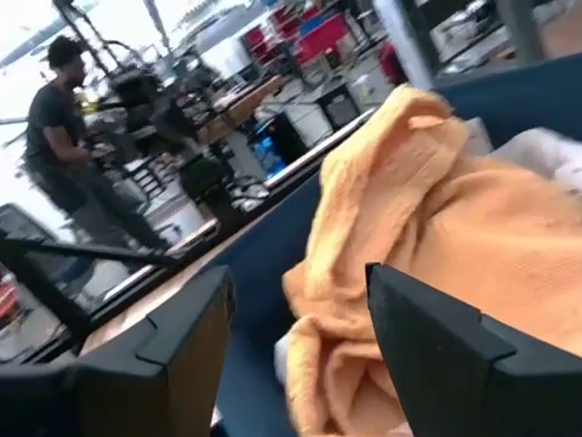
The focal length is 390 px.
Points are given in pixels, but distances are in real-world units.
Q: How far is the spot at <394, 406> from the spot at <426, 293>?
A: As the crow flies, the spot at <394, 406> to the spot at <426, 293> is 196 millimeters.
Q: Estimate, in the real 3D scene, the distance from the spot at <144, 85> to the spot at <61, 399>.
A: The distance of the spot at <144, 85> from the spot at <61, 399> is about 585 millimeters.
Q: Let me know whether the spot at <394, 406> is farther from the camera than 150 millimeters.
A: Yes.
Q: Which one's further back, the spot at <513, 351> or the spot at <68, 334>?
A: Between the spot at <513, 351> and the spot at <68, 334>, the more distant from the lens is the spot at <68, 334>.
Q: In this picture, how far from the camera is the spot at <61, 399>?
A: The spot at <61, 399> is at a depth of 33 millimeters.
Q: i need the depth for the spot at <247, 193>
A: The range from the camera to the spot at <247, 193> is 791 millimeters.
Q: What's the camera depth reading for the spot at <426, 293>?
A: The distance from the camera to the spot at <426, 293> comes out to 86 millimeters.
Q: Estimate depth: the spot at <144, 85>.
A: The spot at <144, 85> has a depth from the camera of 546 millimeters.
